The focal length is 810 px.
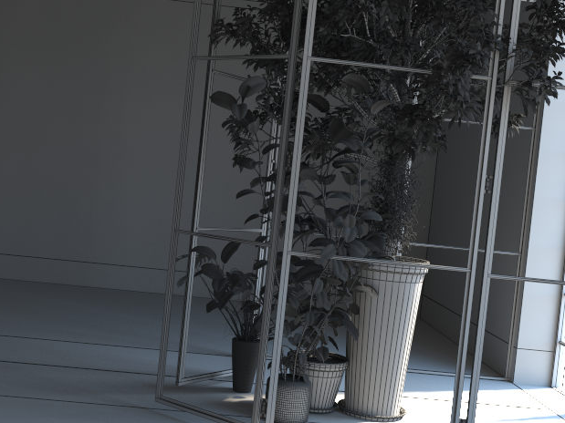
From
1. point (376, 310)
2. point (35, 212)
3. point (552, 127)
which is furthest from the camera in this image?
point (35, 212)

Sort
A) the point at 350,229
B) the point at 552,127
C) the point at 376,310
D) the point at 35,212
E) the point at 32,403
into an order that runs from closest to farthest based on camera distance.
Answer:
the point at 350,229 < the point at 32,403 < the point at 376,310 < the point at 552,127 < the point at 35,212

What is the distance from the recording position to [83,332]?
743 centimetres

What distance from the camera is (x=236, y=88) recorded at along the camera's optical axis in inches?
410

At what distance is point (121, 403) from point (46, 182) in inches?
222

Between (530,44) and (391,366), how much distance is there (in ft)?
7.74

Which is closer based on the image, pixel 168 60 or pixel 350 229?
pixel 350 229

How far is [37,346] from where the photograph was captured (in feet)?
21.8

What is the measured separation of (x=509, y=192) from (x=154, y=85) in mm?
4831

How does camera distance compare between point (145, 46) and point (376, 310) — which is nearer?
point (376, 310)

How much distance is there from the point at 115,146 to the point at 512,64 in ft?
21.7

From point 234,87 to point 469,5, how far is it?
5659 mm

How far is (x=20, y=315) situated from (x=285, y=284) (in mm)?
4205

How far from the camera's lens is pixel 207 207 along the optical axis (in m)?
10.4

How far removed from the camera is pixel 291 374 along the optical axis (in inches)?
212

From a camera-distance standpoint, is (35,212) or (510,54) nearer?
(510,54)

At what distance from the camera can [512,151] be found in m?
7.77

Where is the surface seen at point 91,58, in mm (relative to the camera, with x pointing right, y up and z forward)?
(-2430, 1947, 10281)

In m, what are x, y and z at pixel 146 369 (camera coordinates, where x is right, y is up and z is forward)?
(-1.05, -1.22, 6.24)

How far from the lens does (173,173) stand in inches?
409

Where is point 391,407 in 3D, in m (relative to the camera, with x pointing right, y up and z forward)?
(0.74, -1.33, 5.52)

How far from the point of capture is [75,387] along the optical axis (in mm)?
5511

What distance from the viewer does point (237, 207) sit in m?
10.5
